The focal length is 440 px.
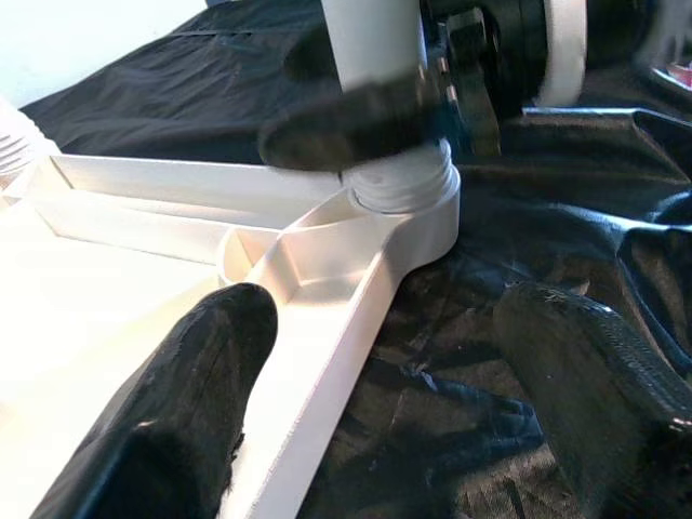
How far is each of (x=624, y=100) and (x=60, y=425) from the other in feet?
1.194

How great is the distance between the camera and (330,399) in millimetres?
163

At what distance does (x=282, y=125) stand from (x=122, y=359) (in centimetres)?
12.6

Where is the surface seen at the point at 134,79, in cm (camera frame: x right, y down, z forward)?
(-26.9, -22.2, 53.9)

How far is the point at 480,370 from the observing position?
0.570 feet

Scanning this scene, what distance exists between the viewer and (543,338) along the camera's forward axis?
82 mm

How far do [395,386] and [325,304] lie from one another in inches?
2.05

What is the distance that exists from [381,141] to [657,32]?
0.091 m

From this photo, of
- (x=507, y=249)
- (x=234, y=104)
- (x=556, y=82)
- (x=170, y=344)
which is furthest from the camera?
(x=234, y=104)

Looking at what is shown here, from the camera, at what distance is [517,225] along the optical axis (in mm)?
226

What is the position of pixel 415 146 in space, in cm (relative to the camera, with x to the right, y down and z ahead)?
(2.3, -4.1, 15.9)

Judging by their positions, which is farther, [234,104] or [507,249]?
[234,104]

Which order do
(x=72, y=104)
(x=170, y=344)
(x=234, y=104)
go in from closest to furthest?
(x=170, y=344) < (x=234, y=104) < (x=72, y=104)

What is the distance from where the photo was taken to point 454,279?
20.9cm

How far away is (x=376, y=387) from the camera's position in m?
0.178

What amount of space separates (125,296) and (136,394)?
0.659 ft

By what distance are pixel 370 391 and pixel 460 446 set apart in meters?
0.040

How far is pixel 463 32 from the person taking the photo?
139 millimetres

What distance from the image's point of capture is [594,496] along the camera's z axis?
0.069m

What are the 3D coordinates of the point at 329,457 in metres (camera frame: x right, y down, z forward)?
(-0.008, 0.074, 0.163)

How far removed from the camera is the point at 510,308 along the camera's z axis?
95 millimetres

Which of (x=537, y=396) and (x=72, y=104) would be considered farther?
(x=72, y=104)
